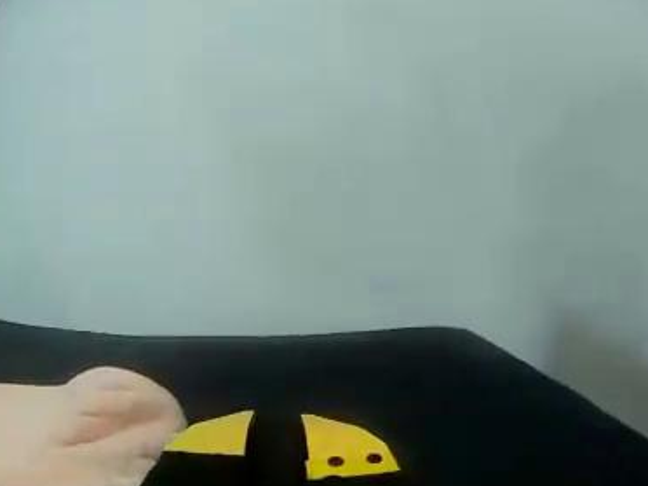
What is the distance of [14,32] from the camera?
627 millimetres

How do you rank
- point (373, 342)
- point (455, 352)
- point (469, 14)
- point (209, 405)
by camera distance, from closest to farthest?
point (209, 405) < point (455, 352) < point (373, 342) < point (469, 14)

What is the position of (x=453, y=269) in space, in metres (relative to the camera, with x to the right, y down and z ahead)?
(0.214, 0.042, 0.580)

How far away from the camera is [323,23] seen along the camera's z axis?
0.593 m

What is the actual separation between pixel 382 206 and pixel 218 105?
334 millimetres

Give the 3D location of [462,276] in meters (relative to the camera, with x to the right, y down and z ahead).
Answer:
(0.230, 0.054, 0.579)

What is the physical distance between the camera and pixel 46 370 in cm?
33.9

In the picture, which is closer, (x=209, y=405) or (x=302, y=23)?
(x=209, y=405)

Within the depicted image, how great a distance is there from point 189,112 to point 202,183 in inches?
5.50

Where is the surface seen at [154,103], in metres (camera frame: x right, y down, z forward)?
(-0.315, -0.267, 0.607)

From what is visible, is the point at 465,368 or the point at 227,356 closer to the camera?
the point at 465,368

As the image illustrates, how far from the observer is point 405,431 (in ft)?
0.768

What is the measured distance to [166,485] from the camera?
0.208 ft

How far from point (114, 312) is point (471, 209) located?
669mm

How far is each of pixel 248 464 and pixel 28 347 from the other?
57.9 centimetres

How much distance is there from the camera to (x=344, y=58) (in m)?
0.591

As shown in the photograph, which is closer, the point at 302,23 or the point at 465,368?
the point at 465,368

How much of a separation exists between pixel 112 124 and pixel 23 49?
0.462 meters

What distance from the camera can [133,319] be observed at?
1.990 ft

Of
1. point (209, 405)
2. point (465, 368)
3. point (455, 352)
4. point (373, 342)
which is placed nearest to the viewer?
point (209, 405)

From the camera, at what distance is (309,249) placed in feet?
1.944

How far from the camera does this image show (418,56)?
0.583m

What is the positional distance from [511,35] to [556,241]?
39.9 cm
